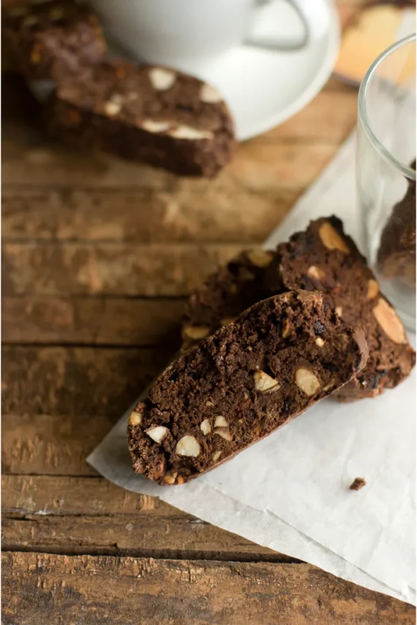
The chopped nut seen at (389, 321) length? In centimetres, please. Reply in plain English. Along its longest axis, the chopped nut seen at (389, 321) measures 1.7 centimetres.
